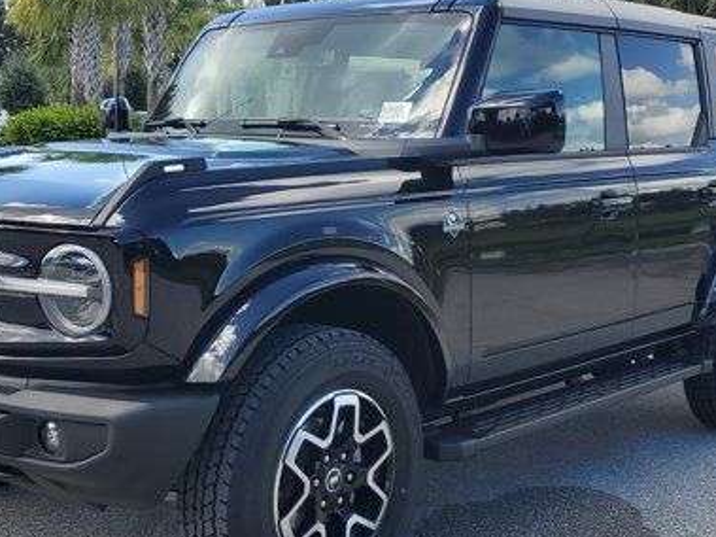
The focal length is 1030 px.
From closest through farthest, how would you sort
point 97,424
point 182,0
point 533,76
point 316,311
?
point 97,424, point 316,311, point 533,76, point 182,0

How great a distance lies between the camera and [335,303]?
10.7ft

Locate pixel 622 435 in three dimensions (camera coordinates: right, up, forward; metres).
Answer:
(1.32, -0.84, 5.21)

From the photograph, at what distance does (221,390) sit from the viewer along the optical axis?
2.78 meters

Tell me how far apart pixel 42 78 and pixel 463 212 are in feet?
135

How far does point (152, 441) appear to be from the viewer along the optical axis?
2.58 meters

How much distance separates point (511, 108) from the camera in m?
3.43

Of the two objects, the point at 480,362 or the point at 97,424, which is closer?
the point at 97,424

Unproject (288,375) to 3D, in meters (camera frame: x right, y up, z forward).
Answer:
(-0.20, -0.30, 2.86)

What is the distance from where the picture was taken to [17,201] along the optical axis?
2.76 metres

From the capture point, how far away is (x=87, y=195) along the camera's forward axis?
8.85 ft

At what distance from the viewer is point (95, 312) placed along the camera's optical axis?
2.65 metres

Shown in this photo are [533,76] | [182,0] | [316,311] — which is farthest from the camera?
[182,0]

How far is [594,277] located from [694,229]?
2.85 feet

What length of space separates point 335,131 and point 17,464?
5.53 ft

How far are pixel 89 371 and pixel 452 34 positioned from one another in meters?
1.89

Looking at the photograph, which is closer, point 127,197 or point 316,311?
point 127,197

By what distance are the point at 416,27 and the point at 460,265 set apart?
0.97 m

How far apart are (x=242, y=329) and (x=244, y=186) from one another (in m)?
0.42

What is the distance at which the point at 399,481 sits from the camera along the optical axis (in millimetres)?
3247

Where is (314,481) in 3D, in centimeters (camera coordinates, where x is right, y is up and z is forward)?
(-13, -63, 302)

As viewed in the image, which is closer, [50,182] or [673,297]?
[50,182]

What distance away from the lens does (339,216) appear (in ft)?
10.2
